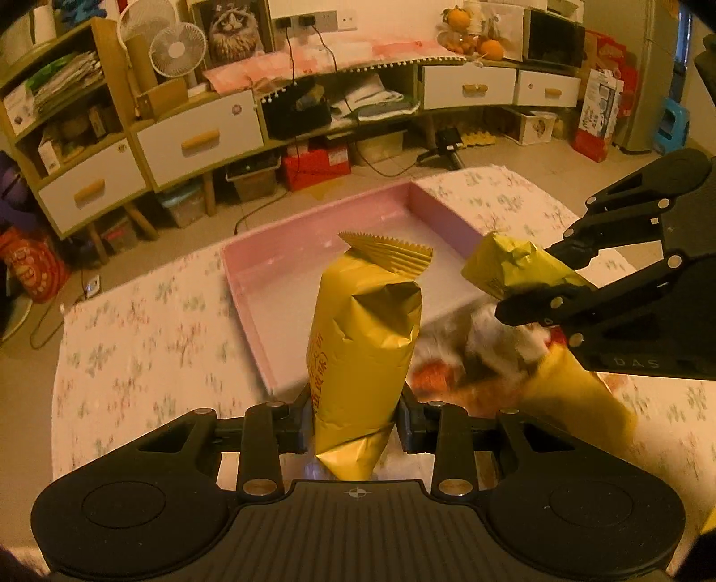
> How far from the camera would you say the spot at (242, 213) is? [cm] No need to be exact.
~105 cm
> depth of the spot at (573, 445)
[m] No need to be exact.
~0.06 m
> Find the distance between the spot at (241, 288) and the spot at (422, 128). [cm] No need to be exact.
~114 cm
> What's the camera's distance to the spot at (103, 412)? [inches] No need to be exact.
~11 in
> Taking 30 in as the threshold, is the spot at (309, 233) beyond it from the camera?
No
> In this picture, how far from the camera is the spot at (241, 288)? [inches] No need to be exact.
~14 in
